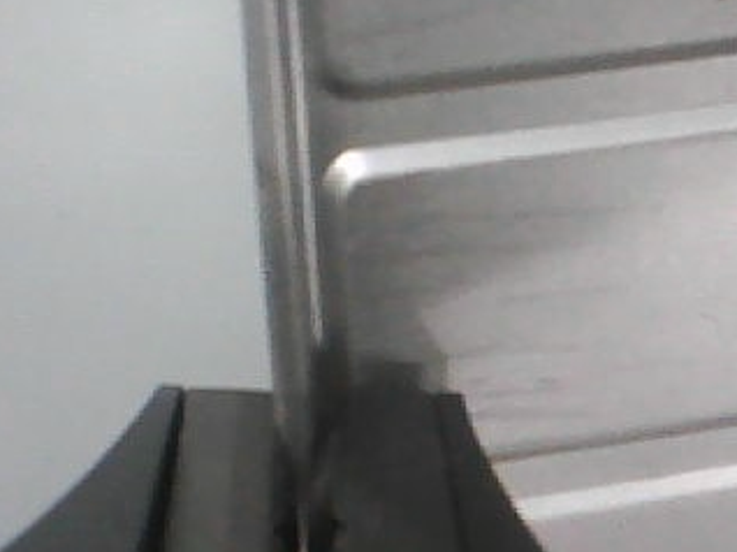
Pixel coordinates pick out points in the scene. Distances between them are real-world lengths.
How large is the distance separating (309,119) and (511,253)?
3.0cm

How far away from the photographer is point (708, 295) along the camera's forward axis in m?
0.137

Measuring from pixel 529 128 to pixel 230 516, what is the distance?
0.053 m

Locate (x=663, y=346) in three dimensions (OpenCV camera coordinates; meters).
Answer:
(0.035, 0.008, 0.139)

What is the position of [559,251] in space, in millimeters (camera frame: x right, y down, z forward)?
(21, -3, 131)

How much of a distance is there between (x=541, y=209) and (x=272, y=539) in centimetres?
5.1

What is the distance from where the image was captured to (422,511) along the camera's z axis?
0.092 meters

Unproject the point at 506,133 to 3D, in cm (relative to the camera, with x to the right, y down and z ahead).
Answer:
(1.5, -1.5, 12.2)

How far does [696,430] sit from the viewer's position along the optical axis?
0.477 ft

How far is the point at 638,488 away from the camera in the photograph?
14.5 centimetres

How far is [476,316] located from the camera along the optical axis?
0.132 metres

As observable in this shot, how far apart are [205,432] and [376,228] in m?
0.030

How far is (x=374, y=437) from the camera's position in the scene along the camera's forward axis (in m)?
0.104

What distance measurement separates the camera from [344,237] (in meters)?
0.121

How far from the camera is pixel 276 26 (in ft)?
0.350

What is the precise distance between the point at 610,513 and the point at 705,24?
0.060m

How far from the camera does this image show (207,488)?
0.326 feet
